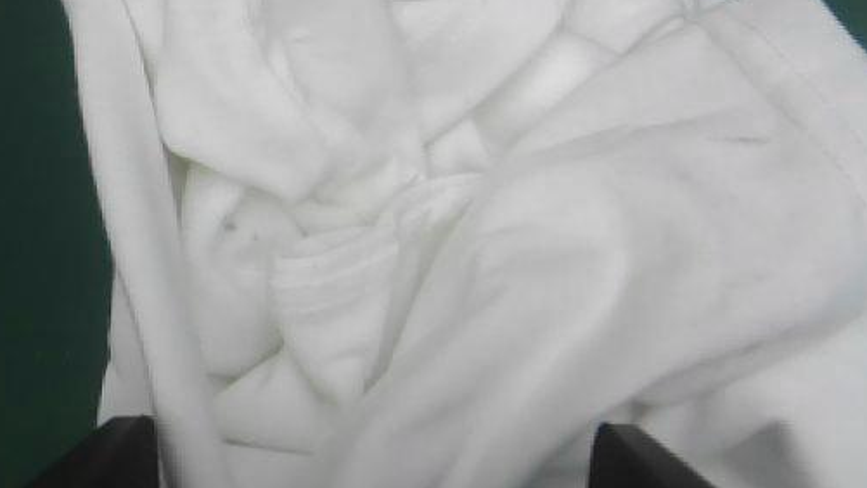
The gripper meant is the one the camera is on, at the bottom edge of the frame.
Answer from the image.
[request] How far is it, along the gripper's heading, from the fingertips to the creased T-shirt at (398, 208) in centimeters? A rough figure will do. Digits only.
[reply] 5
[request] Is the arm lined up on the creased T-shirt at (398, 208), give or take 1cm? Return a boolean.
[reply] false
